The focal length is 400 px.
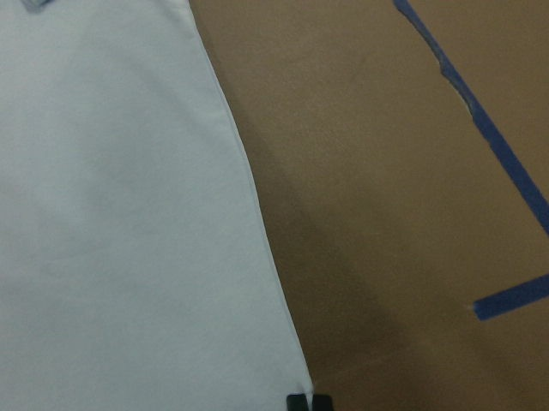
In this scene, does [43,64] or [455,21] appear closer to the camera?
[455,21]

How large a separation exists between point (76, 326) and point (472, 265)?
0.220m

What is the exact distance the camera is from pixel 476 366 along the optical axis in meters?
0.192

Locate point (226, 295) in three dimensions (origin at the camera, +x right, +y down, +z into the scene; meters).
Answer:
(-0.027, 0.051, 0.220)

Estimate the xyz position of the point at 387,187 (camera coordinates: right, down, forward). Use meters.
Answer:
(0.066, -0.010, 0.234)

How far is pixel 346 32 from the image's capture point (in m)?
0.285

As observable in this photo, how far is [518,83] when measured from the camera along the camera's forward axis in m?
0.250

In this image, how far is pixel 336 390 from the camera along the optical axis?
7.71 inches

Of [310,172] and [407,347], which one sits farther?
[310,172]

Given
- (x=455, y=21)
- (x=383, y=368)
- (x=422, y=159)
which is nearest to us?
(x=383, y=368)

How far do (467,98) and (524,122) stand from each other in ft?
0.119

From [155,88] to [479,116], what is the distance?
218mm

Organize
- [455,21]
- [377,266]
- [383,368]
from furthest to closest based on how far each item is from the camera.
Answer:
1. [455,21]
2. [377,266]
3. [383,368]

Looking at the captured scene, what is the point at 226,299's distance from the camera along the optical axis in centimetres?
22.0

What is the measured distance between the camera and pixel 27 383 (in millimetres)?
215

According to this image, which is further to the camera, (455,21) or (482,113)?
(455,21)

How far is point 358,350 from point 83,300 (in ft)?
0.515

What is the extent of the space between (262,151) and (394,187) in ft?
0.278

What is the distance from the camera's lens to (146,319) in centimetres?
22.1

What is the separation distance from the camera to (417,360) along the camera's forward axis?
0.197m

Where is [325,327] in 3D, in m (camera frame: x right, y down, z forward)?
(0.026, 0.065, 0.208)

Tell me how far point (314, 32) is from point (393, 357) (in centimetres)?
22.3

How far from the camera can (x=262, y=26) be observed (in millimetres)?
298
